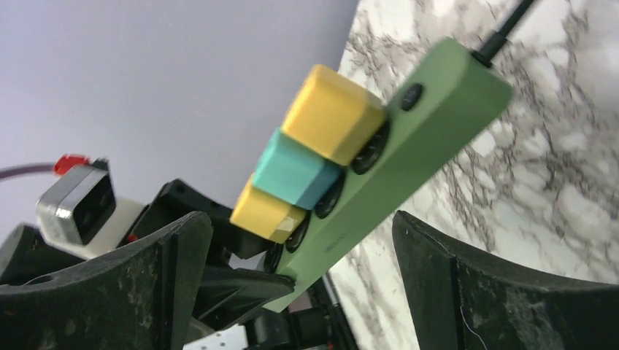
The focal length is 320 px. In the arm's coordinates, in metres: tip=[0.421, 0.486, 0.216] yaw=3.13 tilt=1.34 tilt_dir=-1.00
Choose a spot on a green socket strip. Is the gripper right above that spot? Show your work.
Green socket strip: at (460, 90)
Going straight down, the gripper lands at: (552, 208)
Error right in the picture ~ 0.048 m, after correcting for the viewing angle (in raw pixels, the point is left of the landing spot)
Error up in the picture ~ 0.052 m
Picture right, in the arm's axes = (cos(yaw), sin(yaw)) = (cos(3.13), sin(3.13)) = (-1.000, 0.012)
Picture up, in the arm's axes = (-sin(yaw), cos(yaw)) = (-0.012, -1.000)
Move = error right * picture right + error up * picture up = 0.048 * (-1.000, 0.012) + 0.052 * (-0.012, -1.000) = (-0.049, -0.051) m
New position = tip + move = (0.421, 0.486) + (-0.049, -0.051) = (0.372, 0.435) m
Distance to move = sqrt((-0.049)**2 + (-0.051)**2) = 0.071 m
Lined up (within 0.02 m)? 0.071 >= 0.02, so no
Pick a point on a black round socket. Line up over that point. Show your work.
Black round socket: at (368, 156)
Going straight down, the gripper lands at: (552, 208)
Error right in the picture ~ -0.007 m
Error up in the picture ~ 0.032 m
Picture right, in the arm's axes = (cos(yaw), sin(yaw)) = (cos(3.13), sin(3.13)) = (-1.000, 0.012)
Picture up, in the arm's axes = (-sin(yaw), cos(yaw)) = (-0.012, -1.000)
Move = error right * picture right + error up * picture up = -0.007 * (-1.000, 0.012) + 0.032 * (-0.012, -1.000) = (0.007, -0.032) m
New position = tip + move = (0.421, 0.486) + (0.007, -0.032) = (0.428, 0.454) m
Distance to move = sqrt(0.007**2 + (-0.032)**2) = 0.033 m
Lined up to begin with (within 0.02 m)? 0.033 >= 0.02, so no
